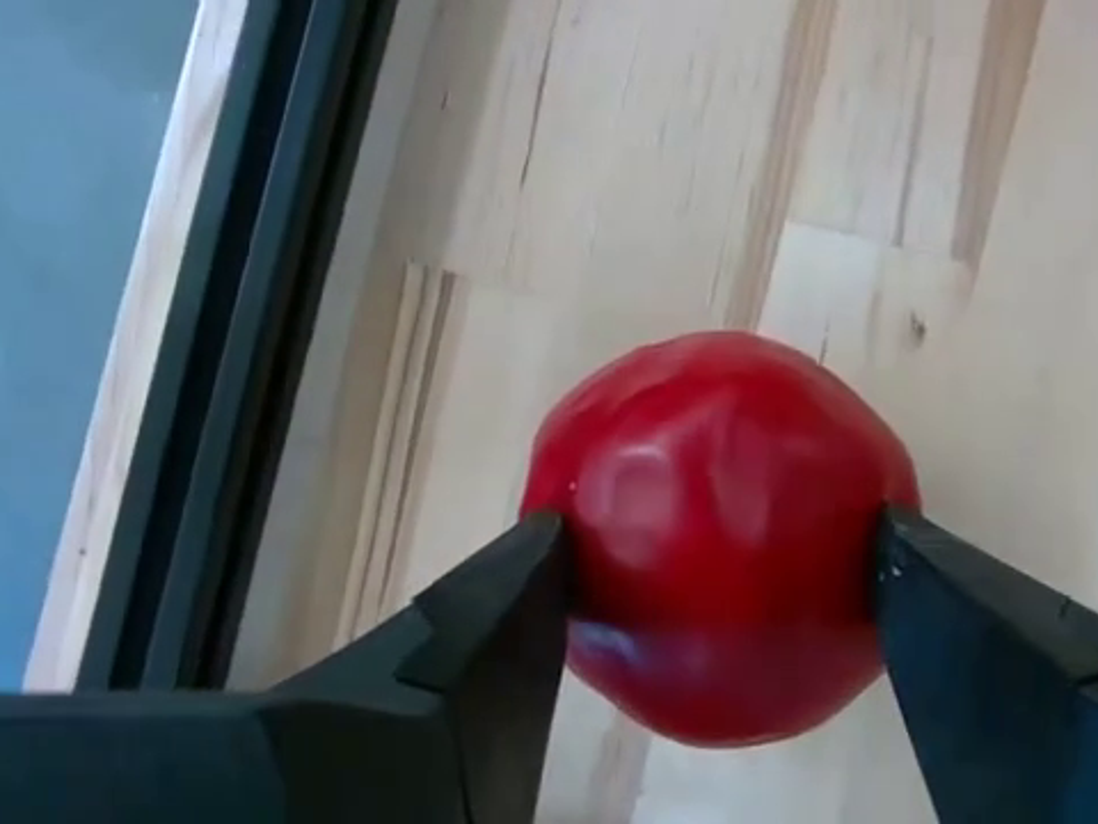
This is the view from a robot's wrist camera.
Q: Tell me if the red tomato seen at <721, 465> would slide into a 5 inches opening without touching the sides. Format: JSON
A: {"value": true}
